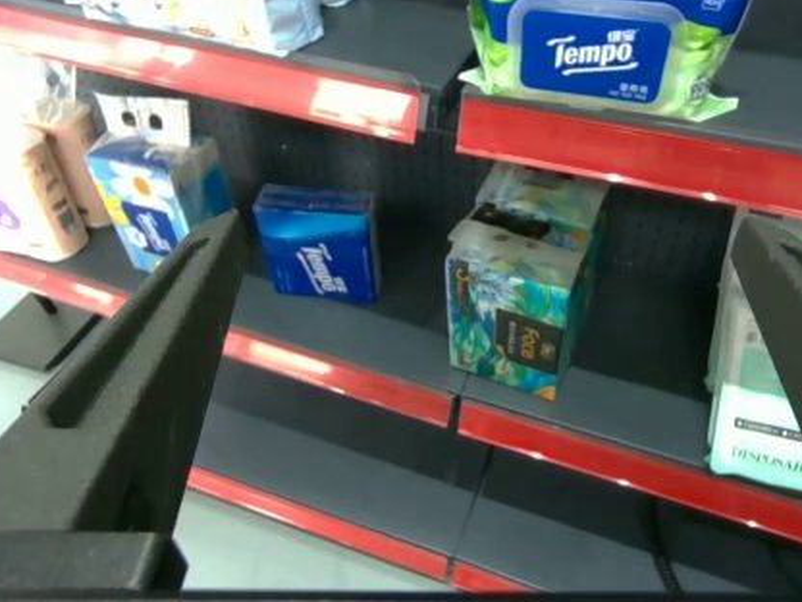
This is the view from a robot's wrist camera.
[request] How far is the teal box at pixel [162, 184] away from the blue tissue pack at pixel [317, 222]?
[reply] 0.198 meters.
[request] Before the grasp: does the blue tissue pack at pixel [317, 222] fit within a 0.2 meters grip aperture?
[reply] Yes.
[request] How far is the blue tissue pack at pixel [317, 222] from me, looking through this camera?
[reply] 0.774 meters.
